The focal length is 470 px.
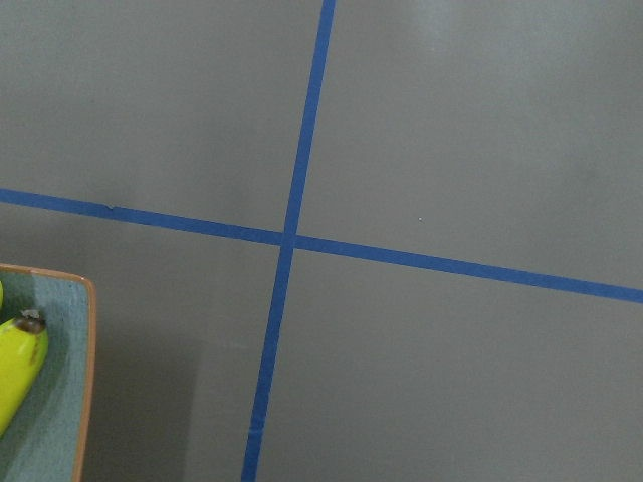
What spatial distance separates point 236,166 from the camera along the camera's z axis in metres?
0.354

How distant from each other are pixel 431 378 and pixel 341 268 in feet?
0.338

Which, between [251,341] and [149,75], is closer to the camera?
[251,341]

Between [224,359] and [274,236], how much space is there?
9.7 cm

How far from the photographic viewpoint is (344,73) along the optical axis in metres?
0.368

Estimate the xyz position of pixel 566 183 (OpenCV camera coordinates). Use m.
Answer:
(0.191, -0.047, 0.363)

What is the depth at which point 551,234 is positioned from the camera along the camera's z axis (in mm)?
357

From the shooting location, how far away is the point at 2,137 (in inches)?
13.78

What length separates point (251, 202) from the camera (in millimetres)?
351

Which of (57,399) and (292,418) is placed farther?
(292,418)

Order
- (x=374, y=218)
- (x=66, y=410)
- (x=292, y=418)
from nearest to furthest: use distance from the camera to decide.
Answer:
(x=66, y=410) → (x=292, y=418) → (x=374, y=218)

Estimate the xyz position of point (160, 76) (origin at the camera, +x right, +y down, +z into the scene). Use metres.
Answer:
(-0.125, -0.129, 0.361)

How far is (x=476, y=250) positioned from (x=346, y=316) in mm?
111

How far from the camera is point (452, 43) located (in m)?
0.375

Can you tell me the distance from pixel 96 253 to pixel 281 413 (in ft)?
0.582

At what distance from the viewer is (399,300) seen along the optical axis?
346mm

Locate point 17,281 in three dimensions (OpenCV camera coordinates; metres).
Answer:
(-0.183, 0.023, 0.280)

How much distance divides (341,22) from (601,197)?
247 millimetres

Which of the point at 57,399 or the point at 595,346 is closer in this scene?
the point at 57,399

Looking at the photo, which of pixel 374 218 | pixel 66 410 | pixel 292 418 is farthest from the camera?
pixel 374 218

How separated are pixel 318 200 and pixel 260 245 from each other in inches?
2.19

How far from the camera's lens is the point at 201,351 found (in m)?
0.335

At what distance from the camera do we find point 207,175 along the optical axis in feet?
1.157
